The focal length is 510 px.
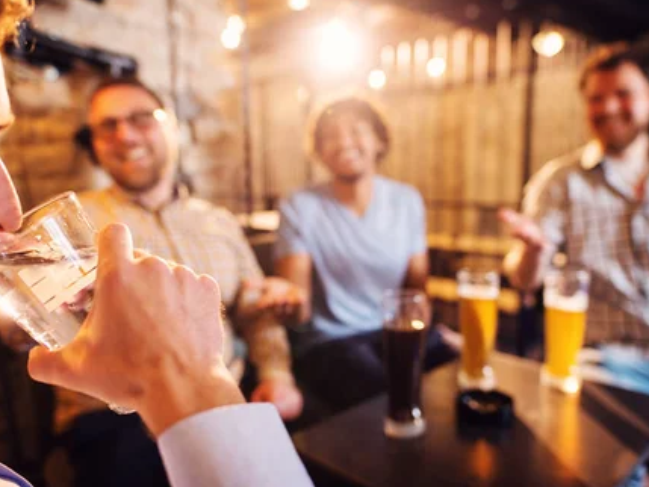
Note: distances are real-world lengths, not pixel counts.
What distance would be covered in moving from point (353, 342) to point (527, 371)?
0.69 meters

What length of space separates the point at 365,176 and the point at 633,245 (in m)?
1.18

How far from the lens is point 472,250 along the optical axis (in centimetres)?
583

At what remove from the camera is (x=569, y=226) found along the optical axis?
2299mm

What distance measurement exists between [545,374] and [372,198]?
113 cm

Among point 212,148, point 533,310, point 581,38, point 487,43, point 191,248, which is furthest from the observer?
point 487,43

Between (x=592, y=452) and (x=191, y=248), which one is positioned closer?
(x=592, y=452)

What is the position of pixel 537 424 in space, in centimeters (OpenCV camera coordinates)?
(50, 43, 122)

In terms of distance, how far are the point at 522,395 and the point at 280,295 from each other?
2.34 ft

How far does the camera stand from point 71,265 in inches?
26.8

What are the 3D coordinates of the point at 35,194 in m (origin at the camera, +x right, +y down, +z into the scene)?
(-1.16, -0.20, 1.99)

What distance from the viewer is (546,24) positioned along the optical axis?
15.7 ft

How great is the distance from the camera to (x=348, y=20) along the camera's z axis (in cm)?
559

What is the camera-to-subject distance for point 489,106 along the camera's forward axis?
586cm

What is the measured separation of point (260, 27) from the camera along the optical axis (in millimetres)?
6025

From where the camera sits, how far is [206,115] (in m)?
2.55

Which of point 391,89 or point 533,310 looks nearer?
point 533,310

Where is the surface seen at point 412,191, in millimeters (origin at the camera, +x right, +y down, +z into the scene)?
(429, -256, 2525)

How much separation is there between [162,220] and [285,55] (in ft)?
21.5

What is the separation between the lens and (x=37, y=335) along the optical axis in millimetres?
702

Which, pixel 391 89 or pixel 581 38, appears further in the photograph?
pixel 391 89

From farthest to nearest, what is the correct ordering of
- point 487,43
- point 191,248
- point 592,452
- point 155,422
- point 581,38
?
1. point 487,43
2. point 581,38
3. point 191,248
4. point 592,452
5. point 155,422

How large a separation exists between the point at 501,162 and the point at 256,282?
16.1 ft
